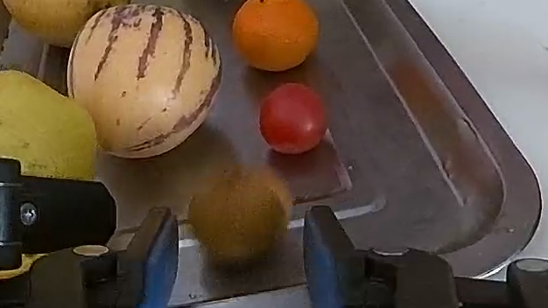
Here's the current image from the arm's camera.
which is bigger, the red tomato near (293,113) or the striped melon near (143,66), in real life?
the striped melon
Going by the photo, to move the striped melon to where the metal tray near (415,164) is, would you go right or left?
right
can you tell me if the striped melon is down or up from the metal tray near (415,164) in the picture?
up
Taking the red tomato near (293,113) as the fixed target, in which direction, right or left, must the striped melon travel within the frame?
right
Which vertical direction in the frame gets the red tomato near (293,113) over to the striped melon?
up
